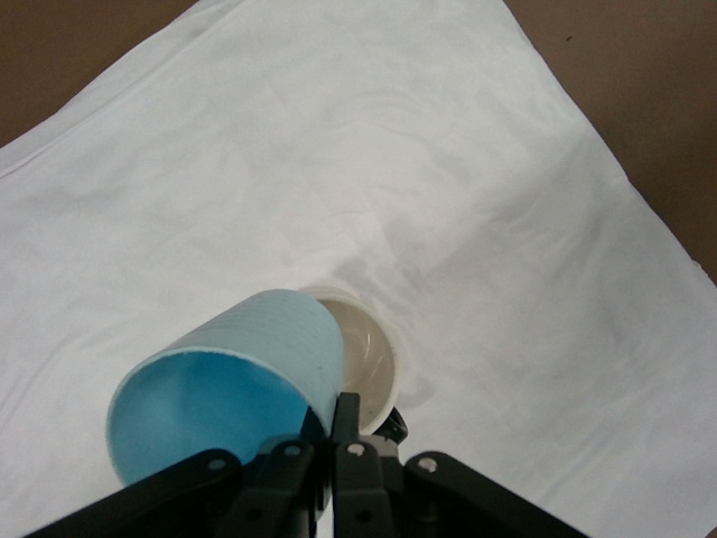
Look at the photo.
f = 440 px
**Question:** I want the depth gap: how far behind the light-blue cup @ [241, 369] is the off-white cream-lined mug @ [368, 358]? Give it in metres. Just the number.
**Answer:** 0.098

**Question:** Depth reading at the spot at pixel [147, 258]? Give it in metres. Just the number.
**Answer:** 0.319

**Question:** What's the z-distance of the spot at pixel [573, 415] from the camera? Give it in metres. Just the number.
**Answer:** 0.350

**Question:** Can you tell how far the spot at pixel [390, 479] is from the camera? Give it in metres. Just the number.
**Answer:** 0.109

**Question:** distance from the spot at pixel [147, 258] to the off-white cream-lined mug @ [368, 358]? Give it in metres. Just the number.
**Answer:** 0.178

